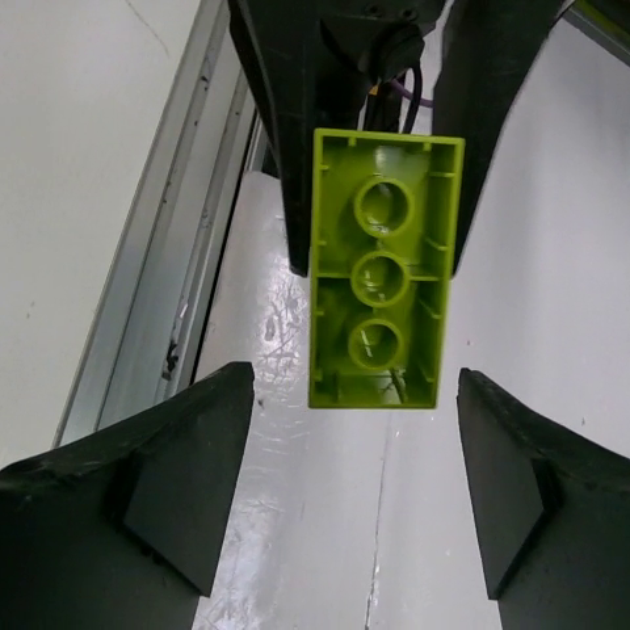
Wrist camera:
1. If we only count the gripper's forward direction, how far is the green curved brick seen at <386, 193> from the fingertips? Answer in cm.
1.5 cm
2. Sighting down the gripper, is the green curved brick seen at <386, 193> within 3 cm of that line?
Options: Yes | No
No
